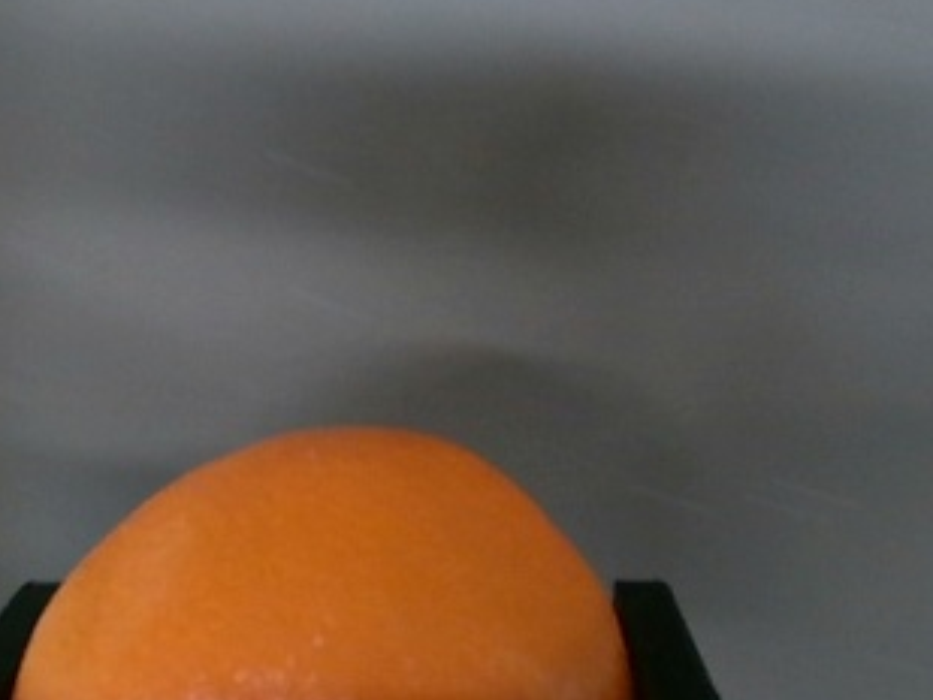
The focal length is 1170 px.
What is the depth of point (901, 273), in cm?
19.9
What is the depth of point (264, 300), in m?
0.207
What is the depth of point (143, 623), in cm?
11.7
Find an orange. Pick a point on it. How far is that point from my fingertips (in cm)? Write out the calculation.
Where the fingertips would meet: at (343, 627), depth ≈ 16.4 cm
Orange: at (336, 668), depth ≈ 11.2 cm
Ahead = object depth - fingertip depth = 11.2 - 16.4 = -5.2 cm
Right of the fingertips ≈ 0.3 cm
Down from the fingertips ≈ -1.6 cm
Straight-line distance = √(ahead² + right² + down²) = √((-5.2)² + 0.3² + (-1.6)²) = 5.4 cm
